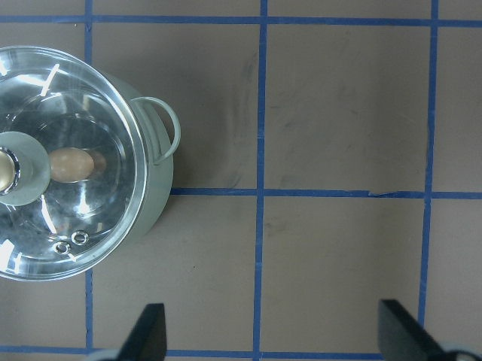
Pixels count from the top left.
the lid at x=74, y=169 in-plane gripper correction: Left by 215 mm / up by 47 mm
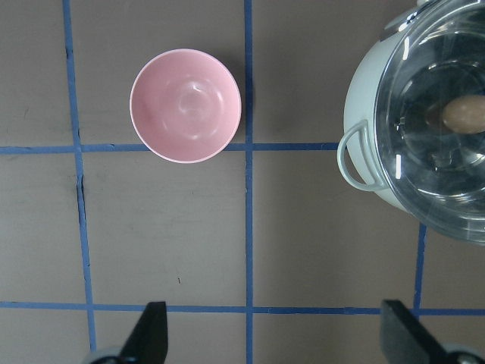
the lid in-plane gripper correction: Right by 208 mm / up by 86 mm
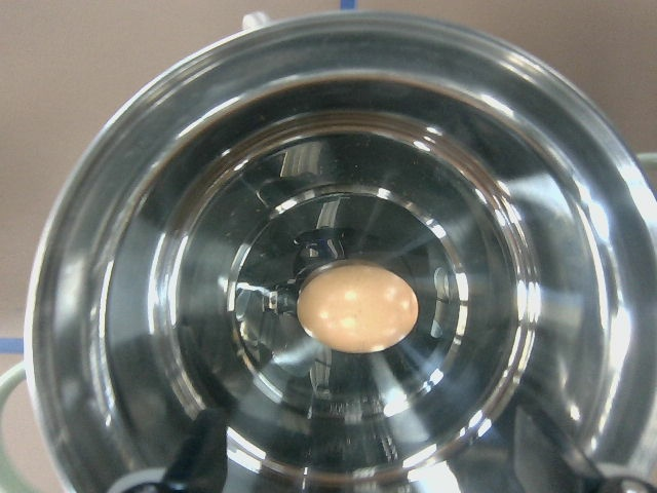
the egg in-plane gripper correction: Left by 0 mm / up by 23 mm
